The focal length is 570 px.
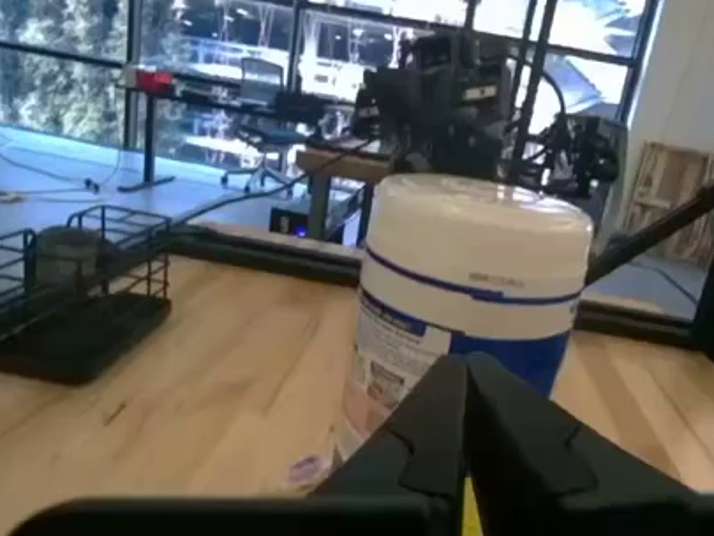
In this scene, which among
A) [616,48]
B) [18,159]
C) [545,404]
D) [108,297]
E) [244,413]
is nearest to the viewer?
[545,404]

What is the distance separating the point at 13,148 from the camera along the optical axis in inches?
185.69

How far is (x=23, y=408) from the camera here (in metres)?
0.423

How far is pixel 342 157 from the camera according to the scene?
2007 millimetres

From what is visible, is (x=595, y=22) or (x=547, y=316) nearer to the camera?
(x=547, y=316)

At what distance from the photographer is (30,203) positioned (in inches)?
148.45

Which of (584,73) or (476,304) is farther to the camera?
(584,73)

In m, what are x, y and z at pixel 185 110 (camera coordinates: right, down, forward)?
(-1.291, -1.205, 4.497)

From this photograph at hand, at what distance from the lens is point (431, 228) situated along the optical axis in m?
0.233

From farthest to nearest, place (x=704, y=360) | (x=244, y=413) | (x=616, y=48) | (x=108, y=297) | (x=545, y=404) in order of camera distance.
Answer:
1. (x=616, y=48)
2. (x=704, y=360)
3. (x=108, y=297)
4. (x=244, y=413)
5. (x=545, y=404)

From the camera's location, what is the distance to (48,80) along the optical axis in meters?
4.815

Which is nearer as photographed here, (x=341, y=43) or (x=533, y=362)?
(x=533, y=362)

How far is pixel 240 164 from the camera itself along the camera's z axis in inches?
177.41

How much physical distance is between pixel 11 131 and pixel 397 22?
3298 mm

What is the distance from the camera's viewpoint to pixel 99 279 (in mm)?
560

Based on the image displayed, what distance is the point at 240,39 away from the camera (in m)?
4.432

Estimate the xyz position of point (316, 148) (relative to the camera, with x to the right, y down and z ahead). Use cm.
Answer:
(-14.1, -43.1, 209.3)

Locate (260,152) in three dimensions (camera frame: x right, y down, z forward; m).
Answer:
(-0.722, -0.876, 4.423)

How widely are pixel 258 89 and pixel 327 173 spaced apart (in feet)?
8.308

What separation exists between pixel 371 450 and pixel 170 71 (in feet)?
15.750

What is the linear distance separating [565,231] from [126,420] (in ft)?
1.107

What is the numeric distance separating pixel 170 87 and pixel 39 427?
13.945 ft

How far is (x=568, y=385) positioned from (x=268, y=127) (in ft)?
12.835
